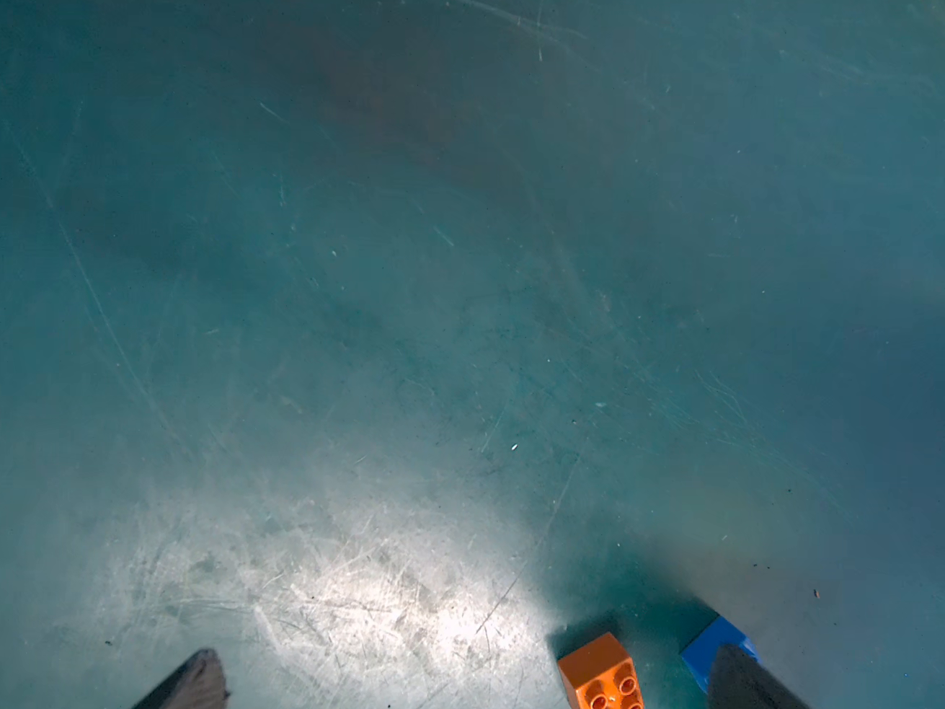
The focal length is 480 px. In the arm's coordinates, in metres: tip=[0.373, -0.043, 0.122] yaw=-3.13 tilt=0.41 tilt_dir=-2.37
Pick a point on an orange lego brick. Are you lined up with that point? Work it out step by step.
Orange lego brick: at (597, 670)
Spot straight below the gripper: (387, 447)
Error right in the picture ≈ 0.093 m
Error up in the picture ≈ -0.108 m
Picture right, in the arm's axes = (cos(yaw), sin(yaw)) = (cos(-3.13), sin(-3.13)) = (-1.000, -0.012)
Picture up, in the arm's axes = (-sin(yaw), cos(yaw)) = (0.012, -1.000)
Move = error right × picture right + error up × picture up = 0.093 × (-1.000, -0.012) + (-0.108) × (0.012, -1.000) = (-0.094, 0.107) m
Goal = tip + move = (0.373, -0.043) + (-0.094, 0.107) = (0.279, 0.064) m
Distance to move = √((-0.094)² + 0.107²) = 0.142 m
Lined up (within 0.02 m)? 0.142 ≥ 0.02, so no
